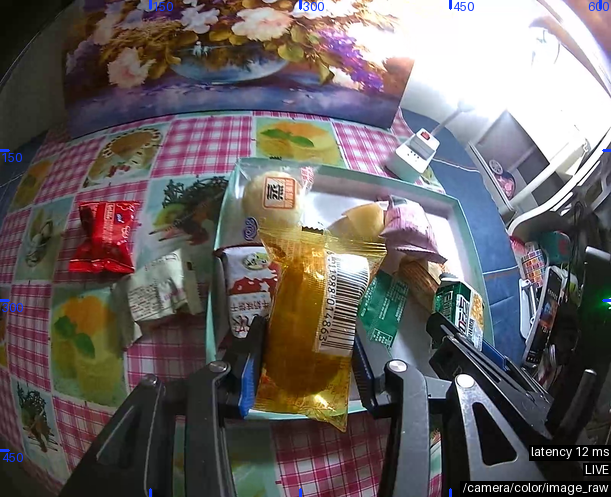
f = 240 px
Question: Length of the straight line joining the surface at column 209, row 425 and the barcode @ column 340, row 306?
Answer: 6.8 cm

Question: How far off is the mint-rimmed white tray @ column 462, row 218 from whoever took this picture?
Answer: 26.6 cm

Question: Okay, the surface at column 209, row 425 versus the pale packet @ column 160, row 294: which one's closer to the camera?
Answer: the surface at column 209, row 425

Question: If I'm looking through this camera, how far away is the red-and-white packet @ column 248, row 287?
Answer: 16.4 cm

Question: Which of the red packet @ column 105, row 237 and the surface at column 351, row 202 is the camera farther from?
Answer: the surface at column 351, row 202

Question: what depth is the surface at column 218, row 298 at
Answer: 16.4 cm

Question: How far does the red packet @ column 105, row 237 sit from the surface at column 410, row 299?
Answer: 30.2 cm

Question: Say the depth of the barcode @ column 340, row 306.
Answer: 9.6 cm

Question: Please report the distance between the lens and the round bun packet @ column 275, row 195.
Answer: 18.2 cm

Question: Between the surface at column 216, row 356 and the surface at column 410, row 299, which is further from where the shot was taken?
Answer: the surface at column 410, row 299

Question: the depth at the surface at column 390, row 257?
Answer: 20.5 cm

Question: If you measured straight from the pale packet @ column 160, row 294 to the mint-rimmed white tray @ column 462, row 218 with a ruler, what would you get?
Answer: 36.0 cm

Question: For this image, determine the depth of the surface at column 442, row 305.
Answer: 16.9 cm

